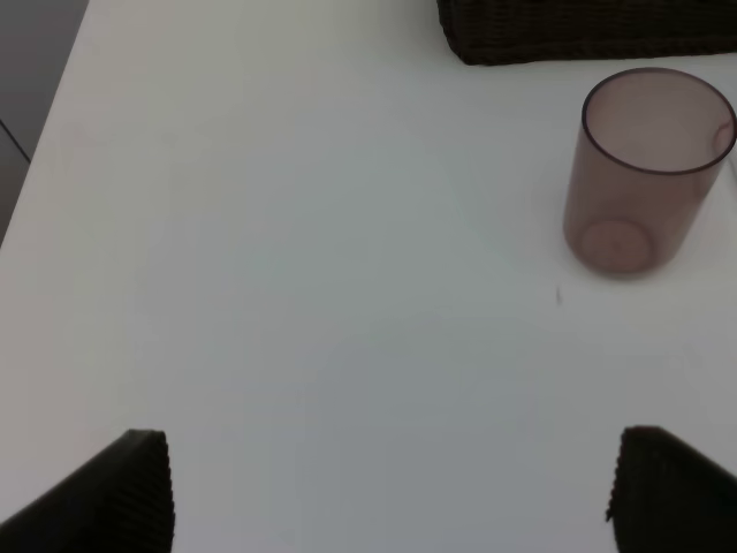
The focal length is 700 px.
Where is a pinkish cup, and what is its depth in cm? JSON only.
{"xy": [645, 173], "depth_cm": 31.5}
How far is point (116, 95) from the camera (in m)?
0.502
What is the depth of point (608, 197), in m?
0.342
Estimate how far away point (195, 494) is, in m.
0.344
